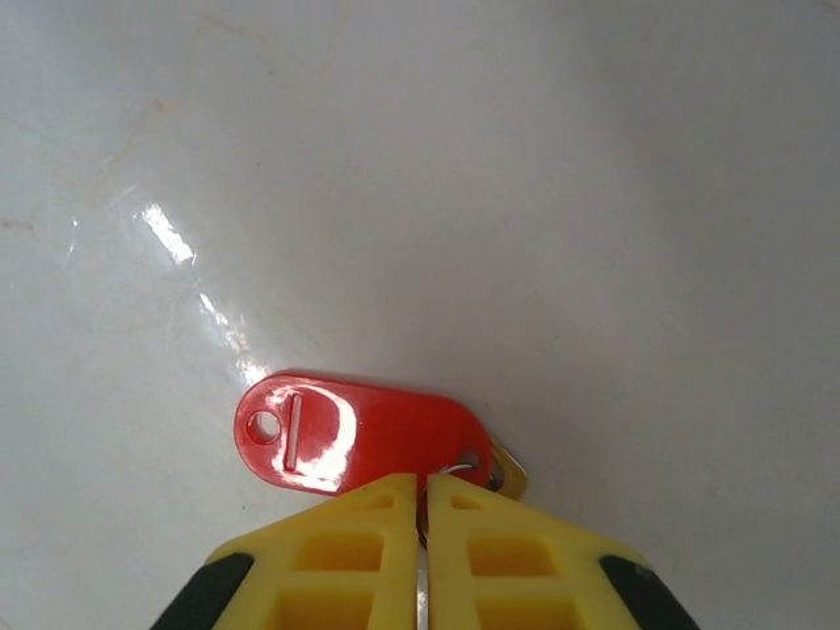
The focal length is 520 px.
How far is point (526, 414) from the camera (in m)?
0.10
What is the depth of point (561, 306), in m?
0.09
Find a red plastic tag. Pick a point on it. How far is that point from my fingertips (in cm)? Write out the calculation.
Where the fingertips would meet: at (424, 499), depth ≈ 9.4 cm
Red plastic tag: at (343, 433), depth ≈ 9.5 cm
Forward = object depth - fingertip depth = 9.5 - 9.4 = 0.1 cm
Right of the fingertips ≈ -1.5 cm
Down from the fingertips ≈ -1.2 cm
Straight-line distance = √(forward² + right² + down²) = √(0.1² + (-1.5)² + (-1.2)²) = 1.9 cm
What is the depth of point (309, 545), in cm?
6.9
